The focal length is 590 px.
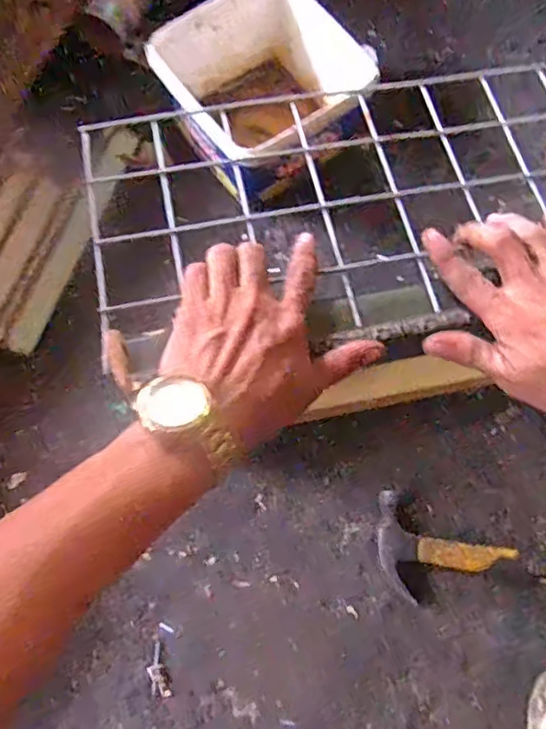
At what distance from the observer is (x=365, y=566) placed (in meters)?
0.585

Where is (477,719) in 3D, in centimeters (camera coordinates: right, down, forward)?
(18.7, 32.3, 54.4)

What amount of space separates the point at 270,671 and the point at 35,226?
1.677 ft

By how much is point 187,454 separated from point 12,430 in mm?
359

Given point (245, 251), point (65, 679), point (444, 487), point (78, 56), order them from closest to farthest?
1. point (245, 251)
2. point (65, 679)
3. point (444, 487)
4. point (78, 56)

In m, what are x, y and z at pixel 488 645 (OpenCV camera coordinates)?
(0.203, 0.264, 0.559)

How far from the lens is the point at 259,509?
1.950 feet

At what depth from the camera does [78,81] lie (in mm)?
696

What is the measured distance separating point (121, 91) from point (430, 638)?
702 millimetres

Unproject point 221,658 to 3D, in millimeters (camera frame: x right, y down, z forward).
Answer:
(-48, 276, 563)

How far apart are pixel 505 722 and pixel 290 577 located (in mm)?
230

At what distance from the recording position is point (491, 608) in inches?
22.29

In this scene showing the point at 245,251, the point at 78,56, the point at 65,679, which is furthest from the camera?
the point at 78,56

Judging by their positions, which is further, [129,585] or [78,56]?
[78,56]

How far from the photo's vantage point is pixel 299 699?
21.88 inches

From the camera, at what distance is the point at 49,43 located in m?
0.671

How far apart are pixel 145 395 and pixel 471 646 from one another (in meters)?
0.422

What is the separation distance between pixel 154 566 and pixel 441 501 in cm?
29.2

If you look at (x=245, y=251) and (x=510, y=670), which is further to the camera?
(x=510, y=670)

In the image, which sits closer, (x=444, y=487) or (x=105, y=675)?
(x=105, y=675)

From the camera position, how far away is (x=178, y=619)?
0.570 metres

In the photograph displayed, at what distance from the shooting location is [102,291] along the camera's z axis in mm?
409

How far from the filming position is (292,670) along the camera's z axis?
0.563 m
